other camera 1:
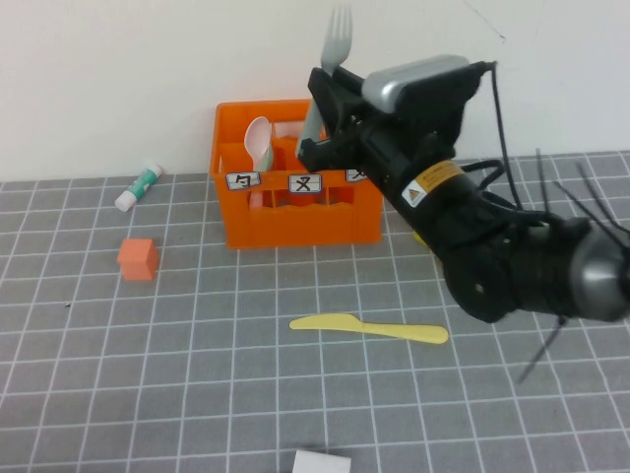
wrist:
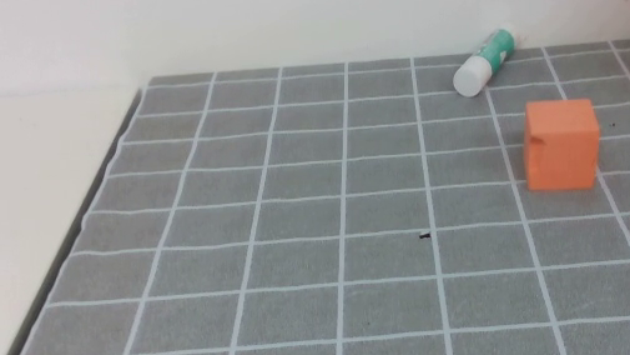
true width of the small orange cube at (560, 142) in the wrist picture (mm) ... 39
